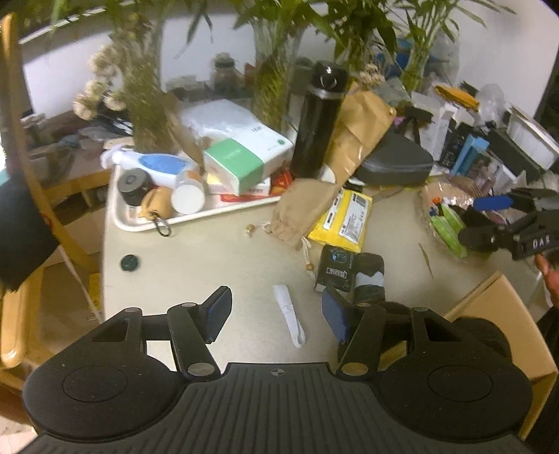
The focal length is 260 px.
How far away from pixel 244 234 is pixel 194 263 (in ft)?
0.304

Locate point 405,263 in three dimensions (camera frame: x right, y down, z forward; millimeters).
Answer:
(223, 54, 413)

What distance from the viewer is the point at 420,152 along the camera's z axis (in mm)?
517

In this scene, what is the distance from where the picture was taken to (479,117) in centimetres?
62.5

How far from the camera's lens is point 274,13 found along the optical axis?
337mm

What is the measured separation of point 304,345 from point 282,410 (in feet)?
0.929

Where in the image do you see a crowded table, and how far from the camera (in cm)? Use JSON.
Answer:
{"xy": [196, 265], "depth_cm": 36.1}

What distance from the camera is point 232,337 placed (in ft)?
0.996

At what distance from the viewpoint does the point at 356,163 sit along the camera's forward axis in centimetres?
47.9

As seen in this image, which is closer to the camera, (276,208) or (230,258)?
(230,258)

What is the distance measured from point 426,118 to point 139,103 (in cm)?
67.3

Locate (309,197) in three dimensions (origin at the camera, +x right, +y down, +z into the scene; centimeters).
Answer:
(5.2, -5.7, 41.8)

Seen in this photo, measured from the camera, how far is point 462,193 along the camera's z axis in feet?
1.700

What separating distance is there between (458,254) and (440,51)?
3.850 ft

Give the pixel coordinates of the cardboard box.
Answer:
(503,314)

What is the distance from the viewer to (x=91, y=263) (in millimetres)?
707

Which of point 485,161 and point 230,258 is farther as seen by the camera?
point 485,161

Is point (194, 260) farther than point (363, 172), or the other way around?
point (363, 172)

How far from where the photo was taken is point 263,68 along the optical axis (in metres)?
0.427
